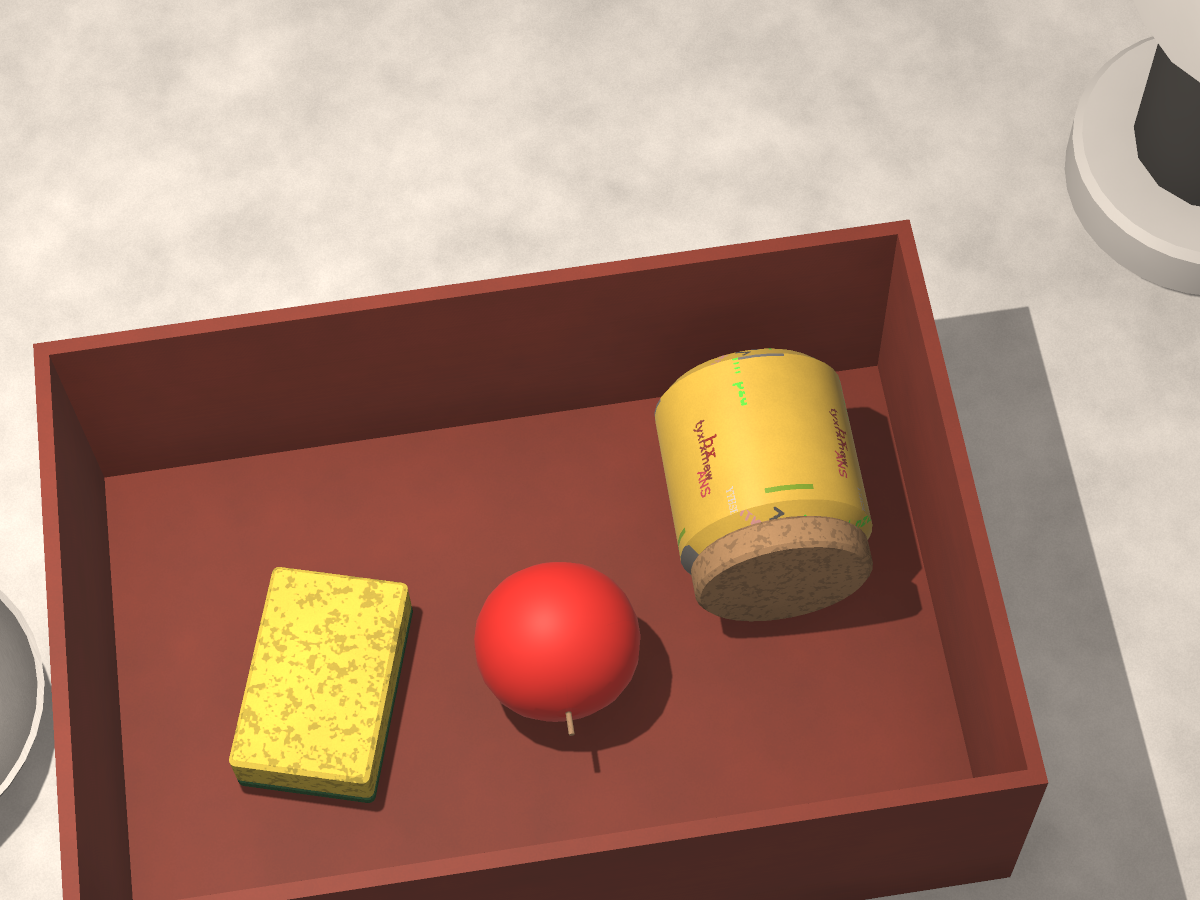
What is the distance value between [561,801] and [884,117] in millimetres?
392

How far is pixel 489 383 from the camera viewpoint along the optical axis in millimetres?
1138

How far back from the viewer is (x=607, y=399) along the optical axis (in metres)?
1.168

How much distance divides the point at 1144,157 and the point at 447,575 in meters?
0.386

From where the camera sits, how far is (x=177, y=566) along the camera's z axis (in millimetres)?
1140

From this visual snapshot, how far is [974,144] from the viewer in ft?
4.063

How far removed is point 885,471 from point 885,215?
0.466ft

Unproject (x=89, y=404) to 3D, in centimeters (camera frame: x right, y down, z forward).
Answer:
(-22.6, -2.0, 110.0)

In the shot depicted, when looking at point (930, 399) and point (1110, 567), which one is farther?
point (1110, 567)

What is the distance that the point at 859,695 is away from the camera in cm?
110.3

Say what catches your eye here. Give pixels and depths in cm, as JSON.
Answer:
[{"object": "sponge", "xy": [322, 685], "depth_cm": 108.1}]

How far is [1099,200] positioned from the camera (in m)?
1.184

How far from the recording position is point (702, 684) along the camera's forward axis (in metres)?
1.107

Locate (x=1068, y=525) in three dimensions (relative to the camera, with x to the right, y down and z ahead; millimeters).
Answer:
(215, 35, 1142)

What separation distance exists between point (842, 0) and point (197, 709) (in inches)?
19.38

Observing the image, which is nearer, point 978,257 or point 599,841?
point 599,841

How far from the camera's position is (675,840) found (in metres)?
0.954

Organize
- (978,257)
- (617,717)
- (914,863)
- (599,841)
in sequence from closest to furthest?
(599,841), (914,863), (617,717), (978,257)
